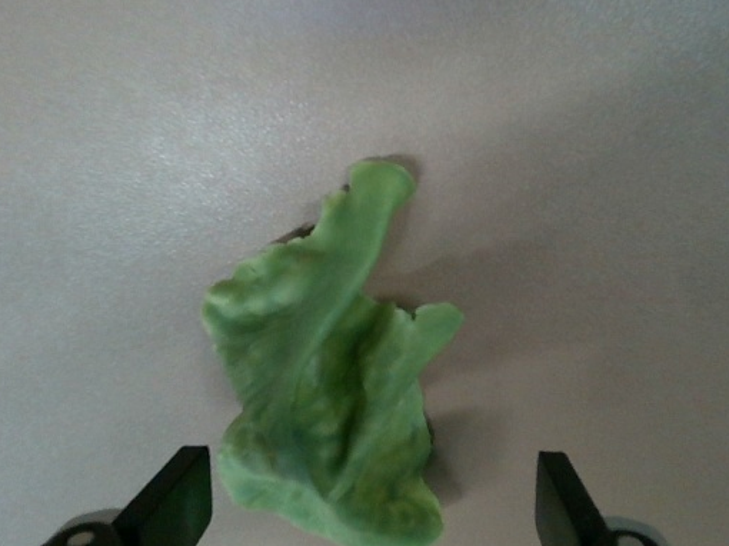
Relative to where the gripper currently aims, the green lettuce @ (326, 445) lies 11 mm left and 18 mm up.
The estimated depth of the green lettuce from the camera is 144 mm.
